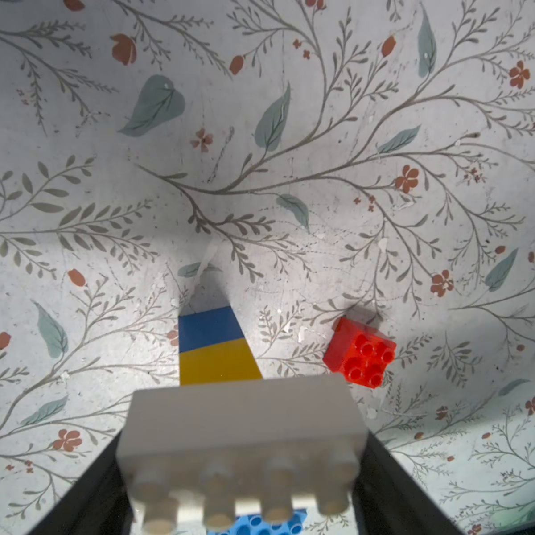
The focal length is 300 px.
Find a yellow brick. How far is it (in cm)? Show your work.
Pixel: (217, 363)
Endpoints: (180, 364), (253, 358)
Apparent size = sqrt((253 - 180)**2 + (364 - 358)**2) = 73 px
Physical size ~ 3.3 cm
Depth = focal length * physical size / apparent size = 300 * 3.3 / 73 = 13.6 cm
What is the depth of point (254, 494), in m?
0.074
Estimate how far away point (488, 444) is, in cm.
26.0
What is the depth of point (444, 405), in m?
0.237
